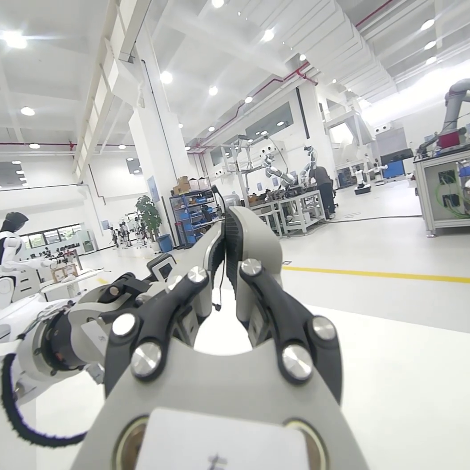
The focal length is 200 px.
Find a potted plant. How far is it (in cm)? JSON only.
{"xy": [150, 216], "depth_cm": 494.0}
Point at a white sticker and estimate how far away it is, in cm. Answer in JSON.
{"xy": [92, 330], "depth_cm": 20.0}
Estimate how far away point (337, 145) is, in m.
6.505
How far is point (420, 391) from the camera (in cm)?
28.1
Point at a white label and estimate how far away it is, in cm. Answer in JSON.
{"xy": [180, 439], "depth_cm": 5.1}
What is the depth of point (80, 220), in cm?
728.0
